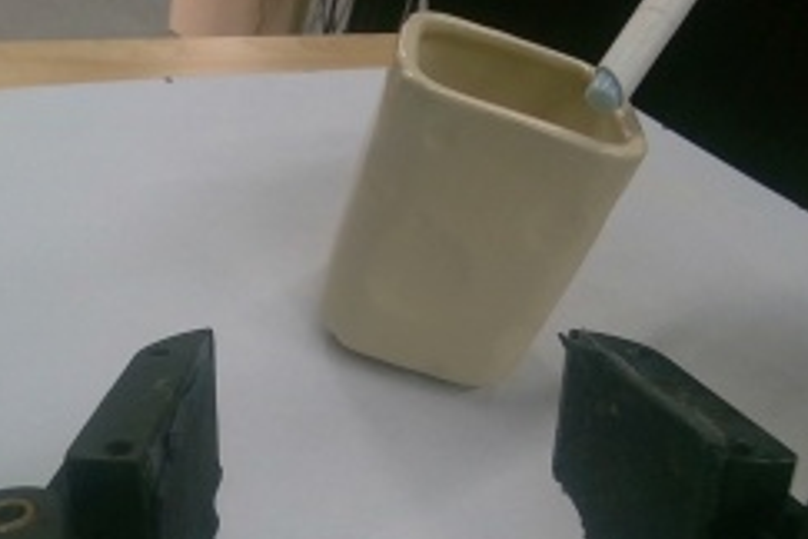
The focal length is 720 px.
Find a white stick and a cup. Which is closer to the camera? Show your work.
White stick: at (630, 44), depth ≈ 24.8 cm
Cup: at (500, 168), depth ≈ 21.7 cm
Comparison: 21.7 < 24.8
Closer to the camera: cup
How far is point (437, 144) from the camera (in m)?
0.22
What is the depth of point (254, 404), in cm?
25.4
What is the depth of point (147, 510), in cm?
7.3
